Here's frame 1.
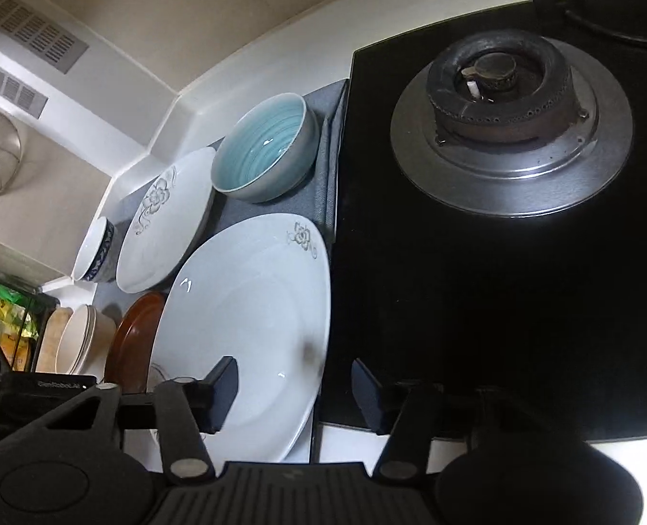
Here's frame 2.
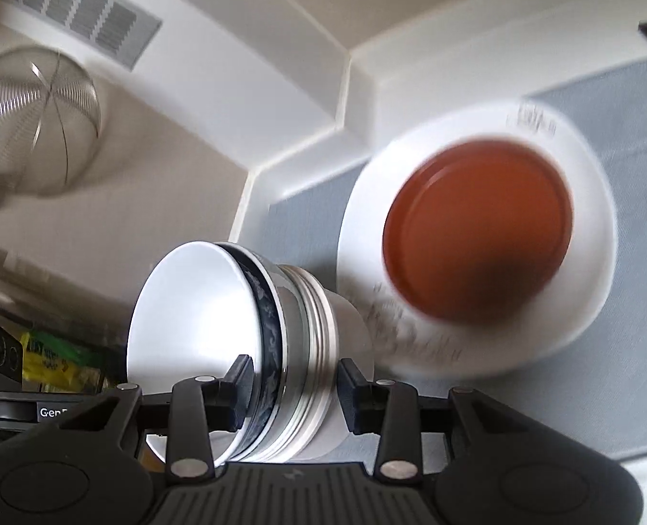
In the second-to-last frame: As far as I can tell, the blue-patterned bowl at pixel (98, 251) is 0.466 m from the camera.
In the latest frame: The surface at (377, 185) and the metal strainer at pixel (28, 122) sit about 0.321 m from each other.
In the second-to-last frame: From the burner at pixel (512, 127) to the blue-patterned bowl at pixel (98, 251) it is 0.538 m.
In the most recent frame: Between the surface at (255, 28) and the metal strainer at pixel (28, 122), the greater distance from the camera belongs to the surface at (255, 28).
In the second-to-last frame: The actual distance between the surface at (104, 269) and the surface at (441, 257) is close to 0.495 m.
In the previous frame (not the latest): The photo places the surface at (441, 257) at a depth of 0.223 m.
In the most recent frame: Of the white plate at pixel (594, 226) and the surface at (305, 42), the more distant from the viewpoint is the surface at (305, 42).
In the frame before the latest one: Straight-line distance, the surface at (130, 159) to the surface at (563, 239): 0.649 m.
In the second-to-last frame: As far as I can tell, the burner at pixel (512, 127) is 0.195 m from the camera.
